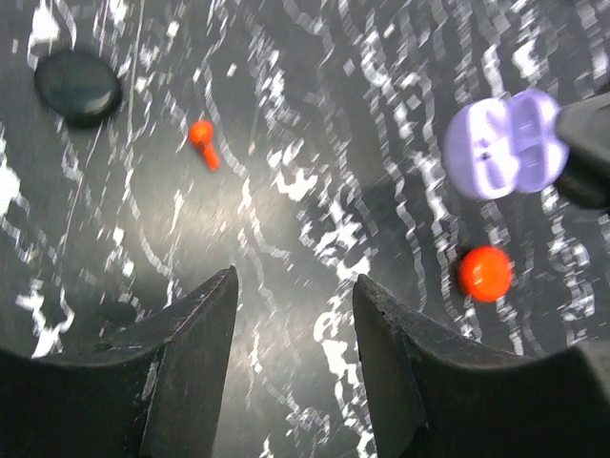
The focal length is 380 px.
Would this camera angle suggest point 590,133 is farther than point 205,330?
Yes

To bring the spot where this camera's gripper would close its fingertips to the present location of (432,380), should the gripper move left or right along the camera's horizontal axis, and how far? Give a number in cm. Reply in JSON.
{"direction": "right", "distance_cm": 2.3}

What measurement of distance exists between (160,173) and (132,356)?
0.214m

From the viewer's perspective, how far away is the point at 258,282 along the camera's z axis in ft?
0.907

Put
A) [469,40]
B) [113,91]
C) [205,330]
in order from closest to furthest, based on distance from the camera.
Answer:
[205,330], [113,91], [469,40]

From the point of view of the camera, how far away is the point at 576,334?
0.392 m

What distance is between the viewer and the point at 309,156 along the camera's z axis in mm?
298

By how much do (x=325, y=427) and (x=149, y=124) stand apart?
0.259 meters

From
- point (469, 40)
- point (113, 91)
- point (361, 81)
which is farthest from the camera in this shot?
point (469, 40)

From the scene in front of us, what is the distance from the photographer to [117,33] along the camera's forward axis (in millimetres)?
255

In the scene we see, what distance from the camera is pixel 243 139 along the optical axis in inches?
11.04

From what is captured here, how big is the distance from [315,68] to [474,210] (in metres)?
0.198

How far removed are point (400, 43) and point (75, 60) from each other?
26.5 centimetres

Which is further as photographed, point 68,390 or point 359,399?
point 359,399

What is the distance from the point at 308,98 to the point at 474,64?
7.49 inches

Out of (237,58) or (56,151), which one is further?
(237,58)

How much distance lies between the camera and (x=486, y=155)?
182 mm

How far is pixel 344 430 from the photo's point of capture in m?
0.291

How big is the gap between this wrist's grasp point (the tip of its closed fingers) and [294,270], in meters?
0.138

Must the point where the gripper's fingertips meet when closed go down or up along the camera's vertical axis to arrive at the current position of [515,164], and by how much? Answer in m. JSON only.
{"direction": "up", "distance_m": 0.052}

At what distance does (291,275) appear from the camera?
28.6cm

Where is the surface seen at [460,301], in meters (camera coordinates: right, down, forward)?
(0.149, 0.064, 0.341)

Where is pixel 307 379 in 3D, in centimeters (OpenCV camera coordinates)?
(0.7, 11.2, 28.4)

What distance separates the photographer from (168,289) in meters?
0.254

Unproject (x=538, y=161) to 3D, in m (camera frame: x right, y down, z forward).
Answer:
(0.113, -0.033, 0.174)

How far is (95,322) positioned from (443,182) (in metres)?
0.303

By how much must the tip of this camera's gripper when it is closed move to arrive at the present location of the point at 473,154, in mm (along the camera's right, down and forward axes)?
(87, -57, 32)
